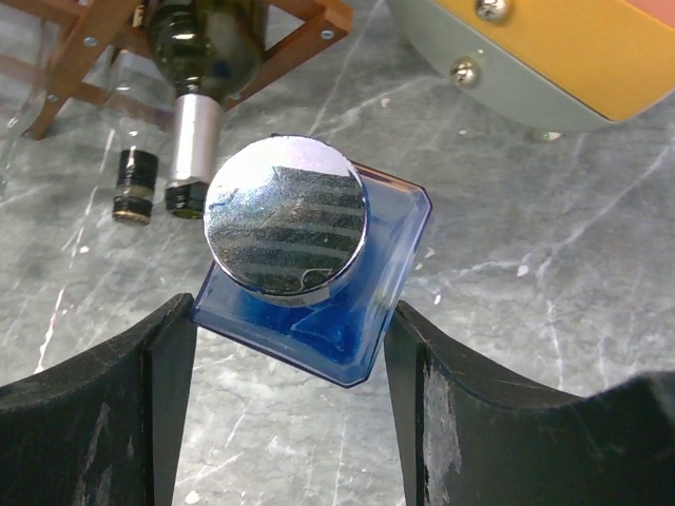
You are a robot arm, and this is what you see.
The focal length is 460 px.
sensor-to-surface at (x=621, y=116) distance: 0.31m
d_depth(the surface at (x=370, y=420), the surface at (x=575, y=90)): 0.06m
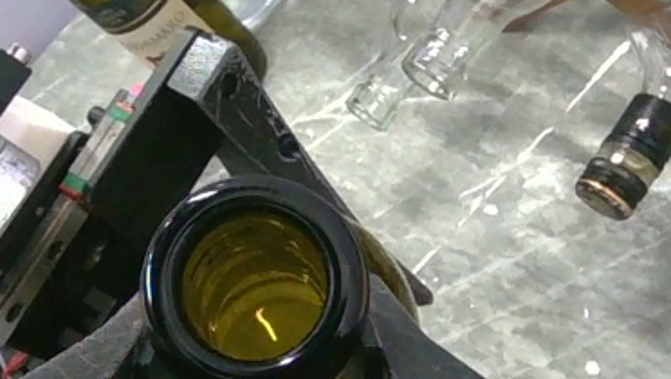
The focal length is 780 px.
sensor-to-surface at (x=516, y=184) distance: 0.48m
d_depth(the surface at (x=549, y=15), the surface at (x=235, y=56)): 0.30m
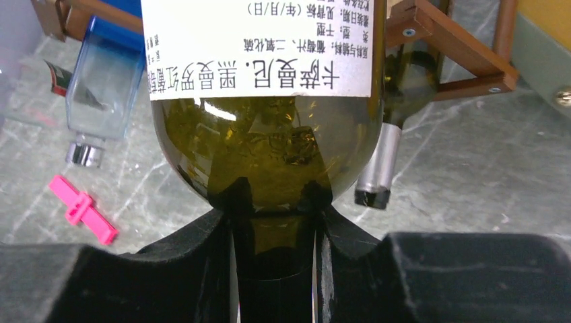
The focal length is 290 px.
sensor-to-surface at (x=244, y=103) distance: 0.07m
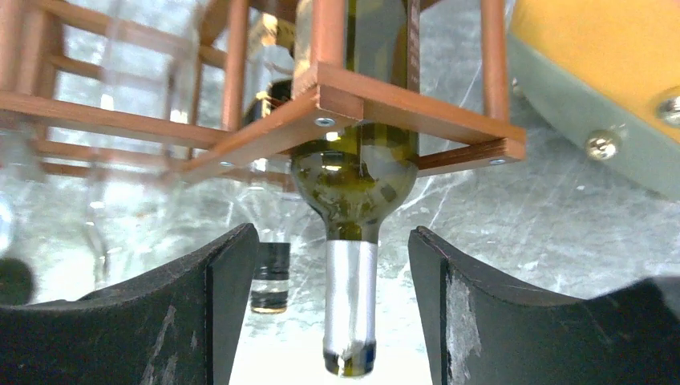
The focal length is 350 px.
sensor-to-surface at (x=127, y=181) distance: 0.22m
